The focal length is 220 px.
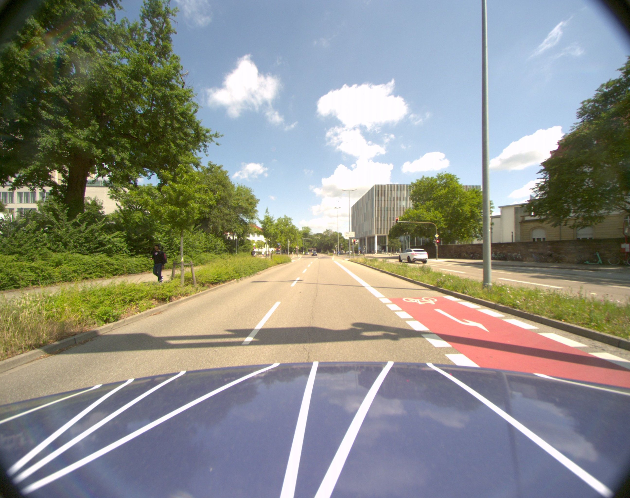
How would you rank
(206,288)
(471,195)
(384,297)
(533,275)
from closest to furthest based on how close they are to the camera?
(384,297)
(206,288)
(533,275)
(471,195)

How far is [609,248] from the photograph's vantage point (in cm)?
1877

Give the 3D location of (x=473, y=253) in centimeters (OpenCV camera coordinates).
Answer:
(2275, 33, 3201)

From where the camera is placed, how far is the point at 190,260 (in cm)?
1854

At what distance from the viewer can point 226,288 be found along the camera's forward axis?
32.6ft

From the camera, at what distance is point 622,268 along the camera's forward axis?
662 inches

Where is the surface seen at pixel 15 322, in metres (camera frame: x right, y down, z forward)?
(-5.41, 1.27, 3.97)

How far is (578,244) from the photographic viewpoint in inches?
821

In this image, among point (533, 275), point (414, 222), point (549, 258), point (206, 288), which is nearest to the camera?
point (206, 288)

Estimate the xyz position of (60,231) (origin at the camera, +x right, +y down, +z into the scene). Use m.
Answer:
(-13.45, -1.05, 11.65)

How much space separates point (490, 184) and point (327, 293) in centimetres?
626

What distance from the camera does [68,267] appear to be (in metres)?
9.67

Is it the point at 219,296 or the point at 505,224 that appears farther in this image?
the point at 505,224

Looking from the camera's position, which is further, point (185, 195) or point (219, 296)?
point (219, 296)

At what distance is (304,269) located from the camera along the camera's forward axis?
1910cm

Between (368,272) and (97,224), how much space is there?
15805 mm

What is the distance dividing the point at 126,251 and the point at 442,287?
54.3ft

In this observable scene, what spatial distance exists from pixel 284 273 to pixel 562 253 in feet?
89.8

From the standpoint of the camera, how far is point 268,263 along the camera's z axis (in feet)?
61.7

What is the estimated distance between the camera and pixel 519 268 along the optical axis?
20.1 meters

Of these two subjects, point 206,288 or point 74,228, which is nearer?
point 206,288

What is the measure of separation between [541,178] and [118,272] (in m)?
34.8

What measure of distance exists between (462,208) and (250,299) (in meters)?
38.8
